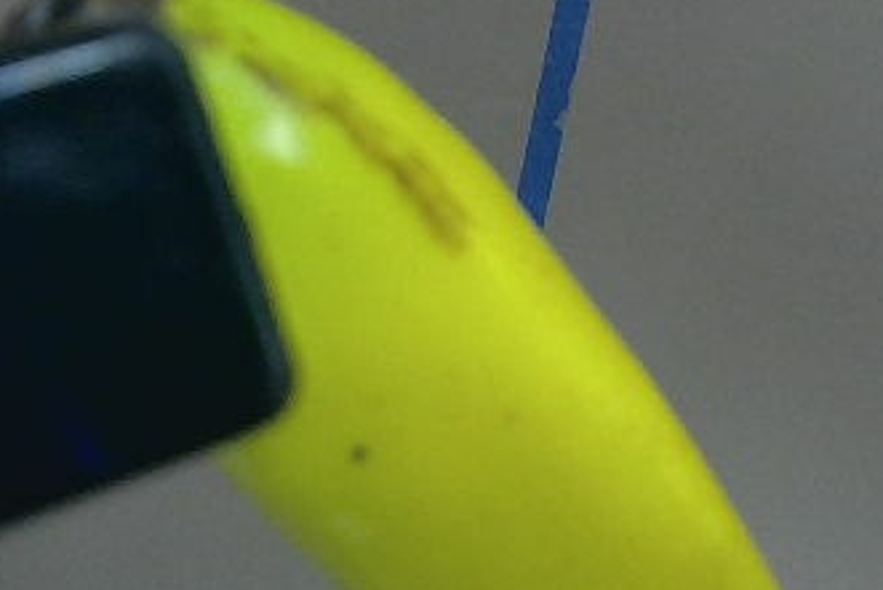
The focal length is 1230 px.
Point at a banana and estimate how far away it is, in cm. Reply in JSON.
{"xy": [476, 457], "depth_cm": 10.2}
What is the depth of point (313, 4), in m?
0.369
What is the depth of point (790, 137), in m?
0.353
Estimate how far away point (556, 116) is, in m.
0.363
